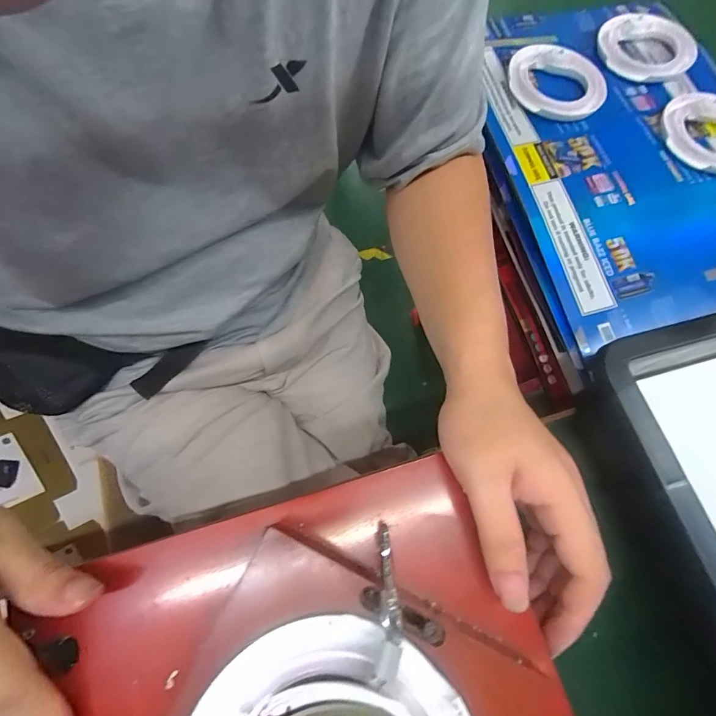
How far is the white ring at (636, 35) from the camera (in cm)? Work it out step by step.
Opposite edges: (596, 46), (697, 46)
Actual span: about 14.7 cm
Span in the image = 697 - 596 = 101 px
Focal length: about 390 px
Distance from the camera = focal length * actual span / span in the image = 390 * 14.7 / 101 = 56.8 cm
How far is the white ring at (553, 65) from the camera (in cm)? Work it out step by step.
Opposite edges: (508, 82), (606, 83)
Actual span: about 13.6 cm
Span in the image = sqrt((606 - 508)^2 + (83 - 82)^2) = 98 px
Distance from the camera = focal length * actual span / span in the image = 390 * 13.6 / 98 = 54.1 cm
